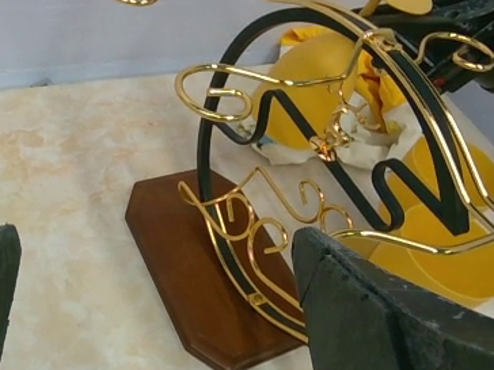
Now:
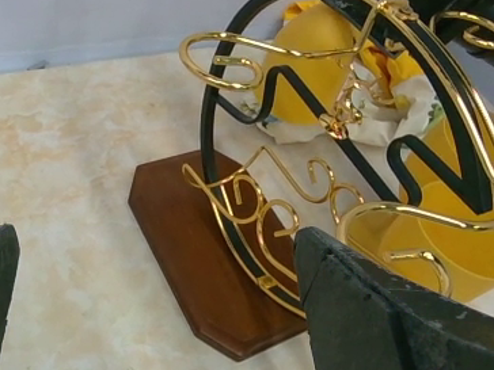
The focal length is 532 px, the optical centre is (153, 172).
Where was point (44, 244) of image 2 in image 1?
[41, 256]
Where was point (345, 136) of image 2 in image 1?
[333, 158]
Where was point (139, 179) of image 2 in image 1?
[136, 195]
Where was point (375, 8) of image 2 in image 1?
[361, 39]
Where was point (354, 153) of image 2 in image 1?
[343, 176]
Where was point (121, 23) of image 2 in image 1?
[123, 44]
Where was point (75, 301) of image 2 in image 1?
[70, 312]
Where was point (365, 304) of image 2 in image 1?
on the gripper
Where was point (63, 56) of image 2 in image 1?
[65, 74]
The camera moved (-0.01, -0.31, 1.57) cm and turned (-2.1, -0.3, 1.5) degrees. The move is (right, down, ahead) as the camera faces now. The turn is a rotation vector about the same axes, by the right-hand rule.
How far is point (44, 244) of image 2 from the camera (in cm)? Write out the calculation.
Same point in image 1: (41, 256)
Lens distortion: small
Without the rotation = (41, 256) rotated by (2.1, 0.3, -1.5) degrees = (46, 239)
Shift in y = 239 - 244 = -5 px, too small to triangulate
Depth: about 48.8 cm
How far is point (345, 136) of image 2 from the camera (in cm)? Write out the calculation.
Same point in image 1: (333, 158)
Lens distortion: small
Without the rotation = (333, 158) rotated by (2.1, 0.3, -1.5) degrees = (336, 134)
Shift in x = 336 - 345 = -9 px, too small to triangulate
Depth: about 35.0 cm
